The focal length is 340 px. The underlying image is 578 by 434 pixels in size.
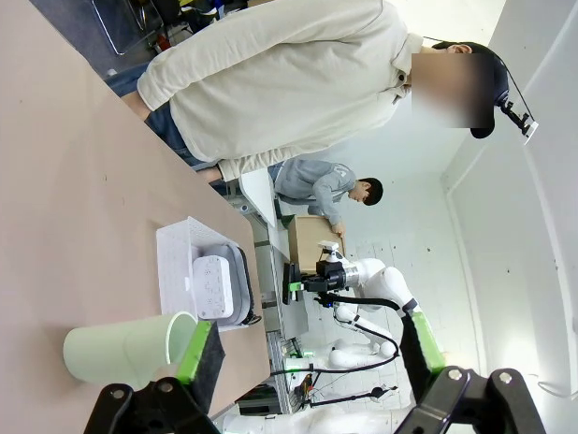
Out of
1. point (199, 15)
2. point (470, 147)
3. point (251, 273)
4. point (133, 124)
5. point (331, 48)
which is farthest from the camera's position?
point (470, 147)

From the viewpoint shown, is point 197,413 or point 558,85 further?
point 558,85

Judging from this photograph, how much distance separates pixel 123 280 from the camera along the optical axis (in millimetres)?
469

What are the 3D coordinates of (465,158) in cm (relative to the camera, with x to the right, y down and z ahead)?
(171.1, -57.1, 295.9)

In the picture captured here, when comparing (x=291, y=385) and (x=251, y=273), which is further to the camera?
(x=291, y=385)

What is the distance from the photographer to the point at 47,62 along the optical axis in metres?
0.344

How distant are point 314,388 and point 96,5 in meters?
3.275

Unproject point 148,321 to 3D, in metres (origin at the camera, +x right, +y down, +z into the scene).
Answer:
(-0.144, 0.106, 0.315)

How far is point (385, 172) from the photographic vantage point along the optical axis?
353.1 centimetres

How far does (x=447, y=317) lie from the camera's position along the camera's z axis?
3125 millimetres

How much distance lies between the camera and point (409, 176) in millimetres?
3647

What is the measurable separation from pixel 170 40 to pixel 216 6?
579 millimetres

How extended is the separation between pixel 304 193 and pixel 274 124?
1.686m

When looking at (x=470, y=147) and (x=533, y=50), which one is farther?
(x=470, y=147)

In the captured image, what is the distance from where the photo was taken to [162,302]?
0.561 metres

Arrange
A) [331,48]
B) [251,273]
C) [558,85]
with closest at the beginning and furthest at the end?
[331,48], [251,273], [558,85]

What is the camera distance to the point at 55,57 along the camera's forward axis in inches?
14.27

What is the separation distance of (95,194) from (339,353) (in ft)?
6.349

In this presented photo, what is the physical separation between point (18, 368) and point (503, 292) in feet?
10.251

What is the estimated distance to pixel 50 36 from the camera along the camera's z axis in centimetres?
34.7

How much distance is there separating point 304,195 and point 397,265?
1545 mm

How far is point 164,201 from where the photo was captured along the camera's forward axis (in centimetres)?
65.0

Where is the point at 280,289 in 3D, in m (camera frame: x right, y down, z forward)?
(-0.053, 0.435, 2.002)
